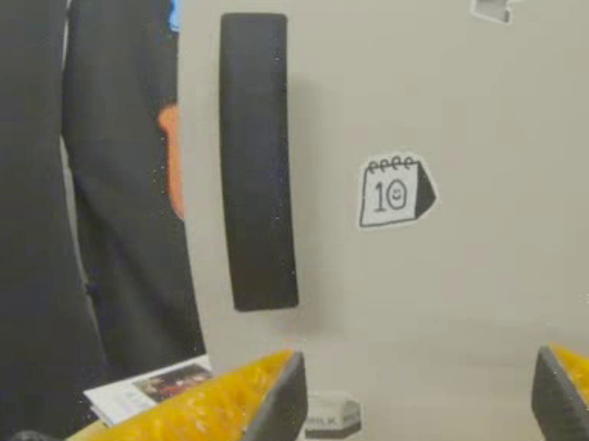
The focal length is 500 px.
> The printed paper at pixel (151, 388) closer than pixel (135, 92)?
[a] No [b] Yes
b
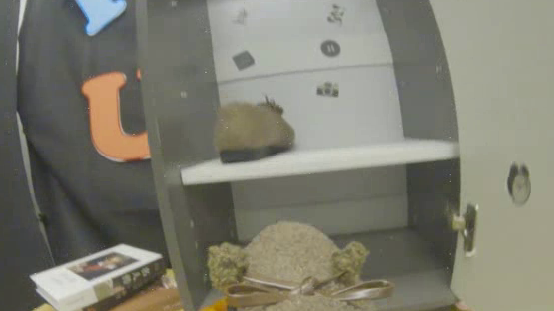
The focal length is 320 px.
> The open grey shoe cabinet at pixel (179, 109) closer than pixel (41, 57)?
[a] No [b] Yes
b
